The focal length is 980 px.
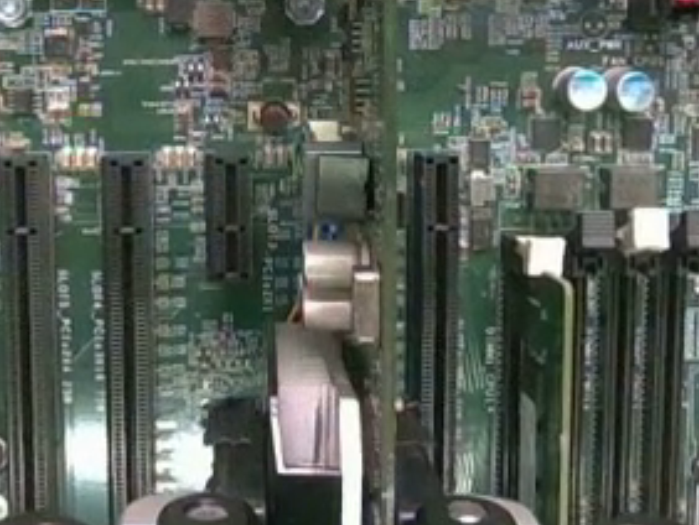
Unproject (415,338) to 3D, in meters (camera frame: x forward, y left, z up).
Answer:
(0.203, -0.013, -0.015)

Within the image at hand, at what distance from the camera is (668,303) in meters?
0.206

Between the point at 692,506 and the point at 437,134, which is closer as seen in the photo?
the point at 437,134

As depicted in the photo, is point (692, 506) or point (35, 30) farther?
point (692, 506)

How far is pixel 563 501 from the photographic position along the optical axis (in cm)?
18.5

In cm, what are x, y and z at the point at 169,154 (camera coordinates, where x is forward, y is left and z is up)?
(19.3, 3.6, 2.2)

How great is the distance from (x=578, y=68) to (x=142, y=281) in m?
0.098

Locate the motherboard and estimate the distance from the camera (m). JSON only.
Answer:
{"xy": [140, 65], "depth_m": 0.189}

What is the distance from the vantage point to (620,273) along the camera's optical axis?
20.3 centimetres

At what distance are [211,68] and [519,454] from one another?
98 mm

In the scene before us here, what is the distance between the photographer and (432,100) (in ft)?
0.647

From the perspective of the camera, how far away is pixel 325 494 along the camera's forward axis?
0.123 m

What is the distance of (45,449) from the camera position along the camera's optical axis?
7.87 inches

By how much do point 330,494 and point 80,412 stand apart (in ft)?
0.308

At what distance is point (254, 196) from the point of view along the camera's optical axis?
0.196 metres

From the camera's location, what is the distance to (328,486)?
12.3 cm

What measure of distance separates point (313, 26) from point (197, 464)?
0.304 feet

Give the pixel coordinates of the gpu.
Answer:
[380,110]
